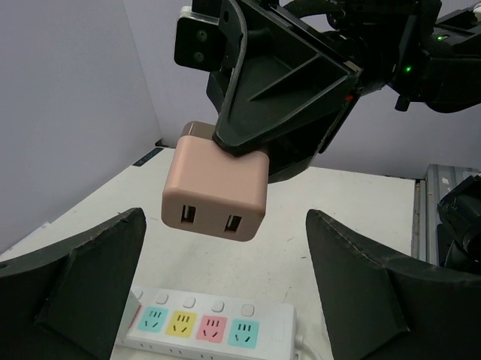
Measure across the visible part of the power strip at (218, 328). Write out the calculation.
True size ~ 21.3 cm
Opposite edges: (134, 318), (294, 338)
Apparent size = sqrt((294 - 134)**2 + (338 - 318)**2) = 161 px
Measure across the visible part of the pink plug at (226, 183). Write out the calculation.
True size ~ 3.9 cm
Opposite edges: (168, 171), (266, 192)
Apparent size = sqrt((266 - 168)**2 + (192 - 171)**2) = 100 px
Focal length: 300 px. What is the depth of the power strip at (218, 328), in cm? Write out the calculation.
Distance = focal length * true size / apparent size = 300 * 21.3 / 161 = 39.7 cm
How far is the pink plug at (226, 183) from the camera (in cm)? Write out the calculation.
Distance = focal length * true size / apparent size = 300 * 3.9 / 100 = 11.7 cm
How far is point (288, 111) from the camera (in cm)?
14.4
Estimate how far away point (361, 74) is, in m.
0.215
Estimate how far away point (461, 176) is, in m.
0.592
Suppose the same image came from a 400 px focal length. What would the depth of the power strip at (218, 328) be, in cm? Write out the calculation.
Distance = focal length * true size / apparent size = 400 * 21.3 / 161 = 52.9 cm
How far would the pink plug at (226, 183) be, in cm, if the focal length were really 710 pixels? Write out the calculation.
Distance = focal length * true size / apparent size = 710 * 3.9 / 100 = 27.7 cm
